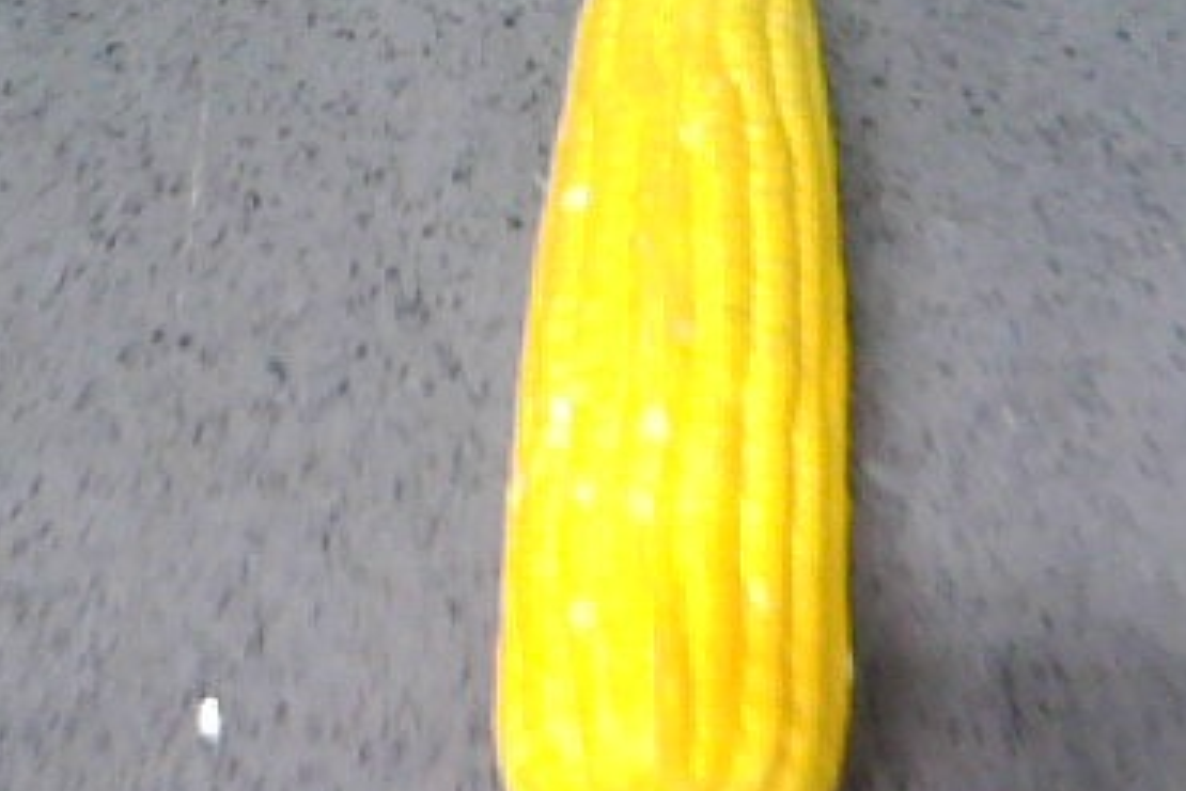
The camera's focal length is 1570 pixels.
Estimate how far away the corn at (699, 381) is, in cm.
23.7
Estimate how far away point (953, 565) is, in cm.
26.2
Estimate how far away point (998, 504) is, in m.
0.266
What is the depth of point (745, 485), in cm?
22.2
